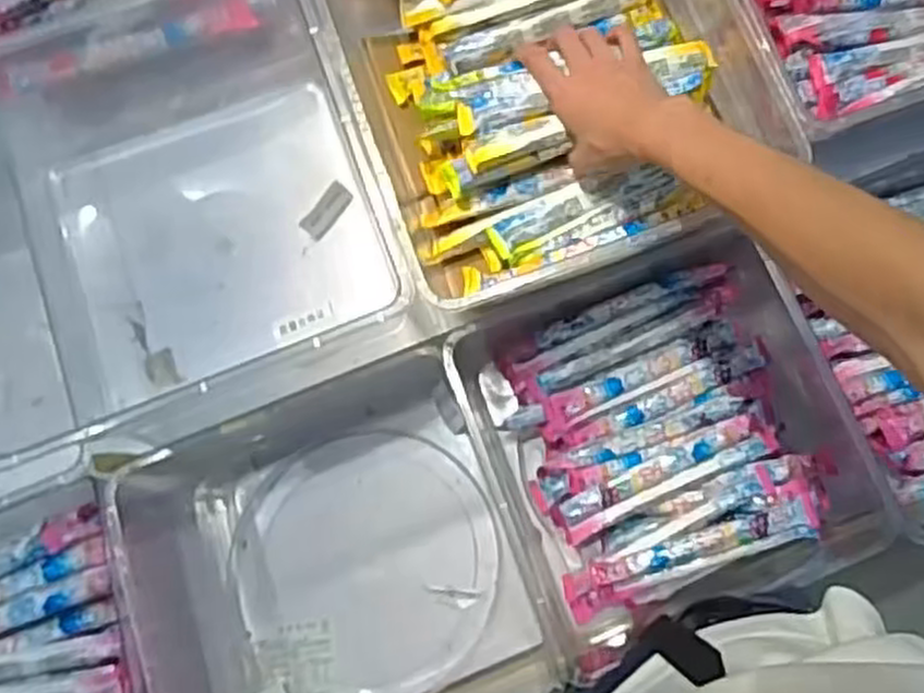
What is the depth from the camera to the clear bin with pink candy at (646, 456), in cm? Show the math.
Opposite edges: (511, 514), (835, 385)
Real size parallel to the image plane ≈ 32.0 cm
Size in pixels = sqrt((835 - 511)^2 + (514 - 385)^2) = 349 px
Focal length ≈ 840 px
Distance = focal length * real size / size in pixels = 840 * 32.0 / 349 = 77.0 cm
